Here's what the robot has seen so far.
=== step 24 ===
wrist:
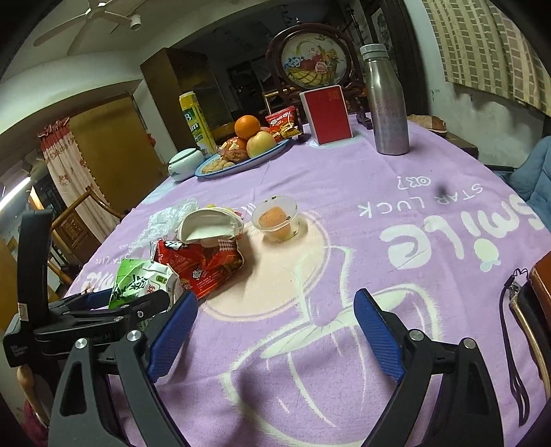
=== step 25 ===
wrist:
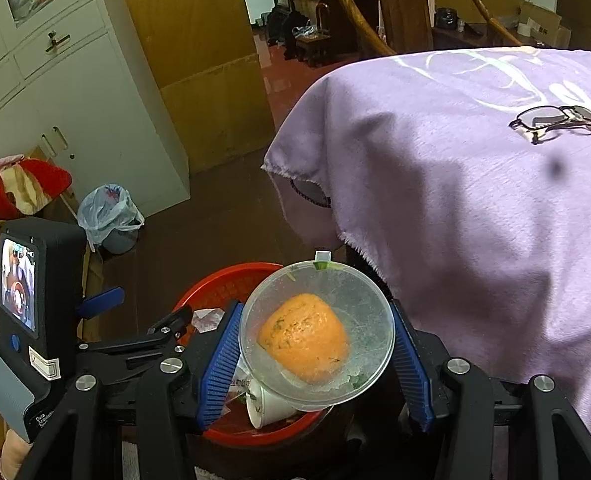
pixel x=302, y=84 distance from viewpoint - 2405 millimetres
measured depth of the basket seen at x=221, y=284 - 367 millimetres
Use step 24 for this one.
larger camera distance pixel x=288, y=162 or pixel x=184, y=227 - pixel x=288, y=162
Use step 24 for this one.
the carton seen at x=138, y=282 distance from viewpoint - 161 millimetres
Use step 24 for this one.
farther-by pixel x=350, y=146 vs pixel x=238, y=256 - 216 millimetres
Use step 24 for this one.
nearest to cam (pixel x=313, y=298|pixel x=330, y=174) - pixel x=313, y=298
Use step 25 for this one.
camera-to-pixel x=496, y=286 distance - 106 millimetres
